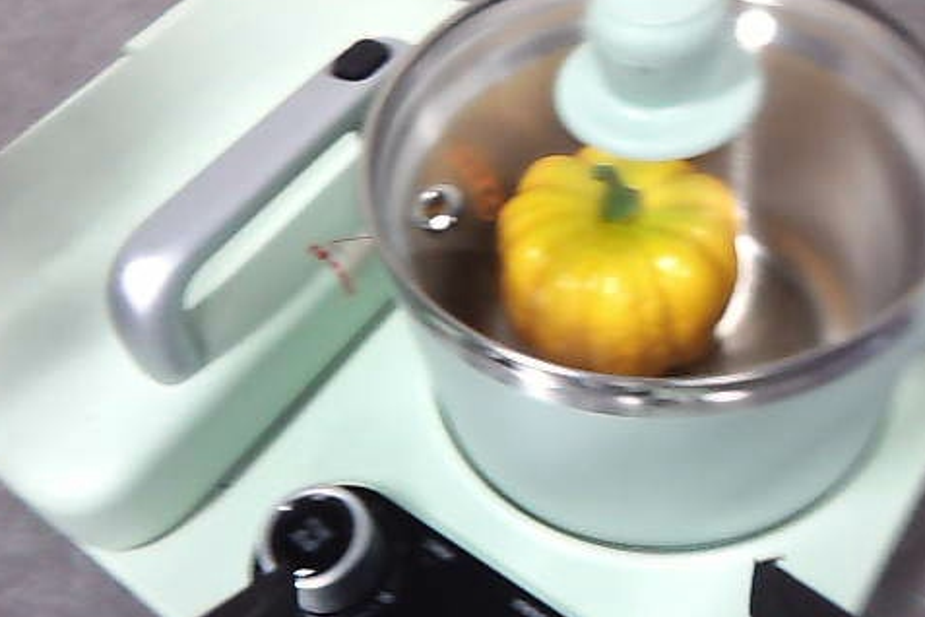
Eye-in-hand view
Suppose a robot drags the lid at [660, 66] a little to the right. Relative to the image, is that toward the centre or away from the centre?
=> away from the centre
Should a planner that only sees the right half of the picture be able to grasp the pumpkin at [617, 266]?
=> yes
